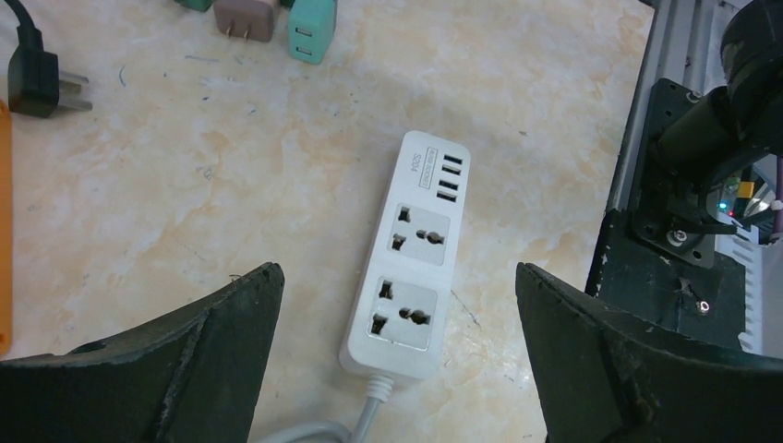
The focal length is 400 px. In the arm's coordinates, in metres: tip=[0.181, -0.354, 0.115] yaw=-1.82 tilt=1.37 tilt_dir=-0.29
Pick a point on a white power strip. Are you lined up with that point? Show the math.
White power strip: at (392, 345)
Where the gripper would land if lowered straight down: (376, 317)
Gap right in the image ≈ 0.010 m
Gap up in the image ≈ -0.014 m
Image right, in the arm's axes = (cos(yaw), sin(yaw)) = (cos(-1.82), sin(-1.82)) = (-0.247, -0.969)
Image up, in the arm's axes = (-sin(yaw), cos(yaw)) = (0.969, -0.247)
Move = gap right × image right + gap up × image up = 0.010 × (-0.247, -0.969) + (-0.014) × (0.969, -0.247) = (-0.016, -0.006) m
Goal = tip + move = (0.181, -0.354) + (-0.016, -0.006) = (0.165, -0.360) m
Length of the move = √((-0.016)² + (-0.006)²) = 0.017 m
Lined up (within 0.02 m)? 0.017 < 0.02, so yes
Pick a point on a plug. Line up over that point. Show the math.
Plug: at (44, 88)
Where the gripper would land if lowered straight down: (376, 317)
Gap right in the image ≈ -0.200 m
Gap up in the image ≈ 0.126 m
Image right, in the arm's axes = (cos(yaw), sin(yaw)) = (cos(-1.82), sin(-1.82)) = (-0.247, -0.969)
Image up, in the arm's axes = (-sin(yaw), cos(yaw)) = (0.969, -0.247)
Move = gap right × image right + gap up × image up = -0.200 × (-0.247, -0.969) + 0.126 × (0.969, -0.247) = (0.171, 0.163) m
Goal = tip + move = (0.181, -0.354) + (0.171, 0.163) = (0.352, -0.191) m
Length of the move = √(0.171² + 0.163²) = 0.236 m
Lined up to begin with (within 0.02 m)? 0.236 ≥ 0.02, so no
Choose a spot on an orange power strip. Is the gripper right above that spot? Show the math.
Orange power strip: at (6, 165)
Where the gripper would land if lowered straight down: (376, 317)
Gap right in the image ≈ -0.218 m
Gap up in the image ≈ 0.085 m
Image right, in the arm's axes = (cos(yaw), sin(yaw)) = (cos(-1.82), sin(-1.82)) = (-0.247, -0.969)
Image up, in the arm's axes = (-sin(yaw), cos(yaw)) = (0.969, -0.247)
Move = gap right × image right + gap up × image up = -0.218 × (-0.247, -0.969) + 0.085 × (0.969, -0.247) = (0.136, 0.190) m
Goal = tip + move = (0.181, -0.354) + (0.136, 0.190) = (0.317, -0.164) m
Length of the move = √(0.136² + 0.190²) = 0.234 m
Lined up (within 0.02 m)? 0.234 ≥ 0.02, so no
